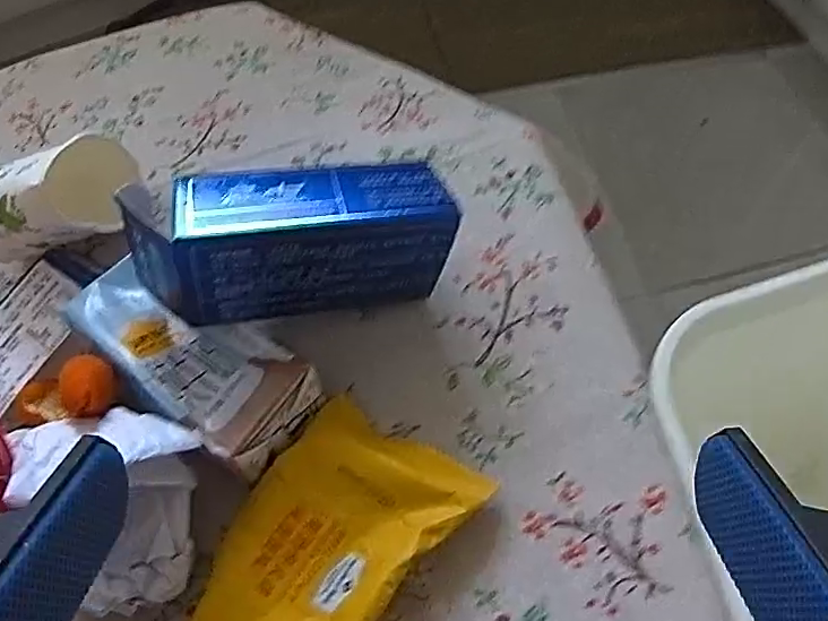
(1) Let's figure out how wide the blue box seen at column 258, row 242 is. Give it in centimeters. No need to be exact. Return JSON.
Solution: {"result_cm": 6}
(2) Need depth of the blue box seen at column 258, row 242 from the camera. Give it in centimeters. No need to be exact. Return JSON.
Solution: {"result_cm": 25}
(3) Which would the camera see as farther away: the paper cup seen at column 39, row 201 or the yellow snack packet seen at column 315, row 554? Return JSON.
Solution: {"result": "paper cup"}
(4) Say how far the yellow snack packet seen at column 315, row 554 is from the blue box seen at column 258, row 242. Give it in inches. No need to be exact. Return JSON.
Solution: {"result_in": 5}
